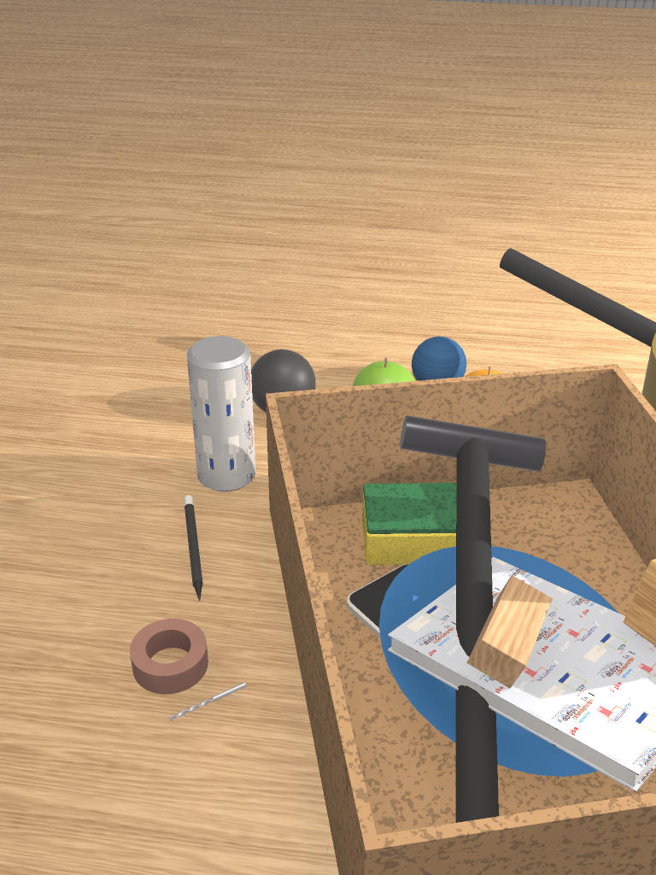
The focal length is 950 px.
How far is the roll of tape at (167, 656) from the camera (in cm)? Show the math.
Physical size ≈ 5.3 cm
Opposite edges: (130, 661), (207, 651)
Size in pixels = √((207 - 130)² + (661 - 651)²) = 78 px
Depth = focal length × physical size / size in pixels = 950 × 5.3 / 78 = 64.6 cm
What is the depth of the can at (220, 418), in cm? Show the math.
Physical size ≈ 13.9 cm
Opposite edges: (217, 336), (224, 490)
Size in pixels = √((224 - 217)² + (490 - 336)²) = 154 px
Depth = focal length × physical size / size in pixels = 950 × 13.9 / 154 = 85.7 cm
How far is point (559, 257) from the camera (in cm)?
126.9
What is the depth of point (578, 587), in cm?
71.6
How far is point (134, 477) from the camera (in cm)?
86.9
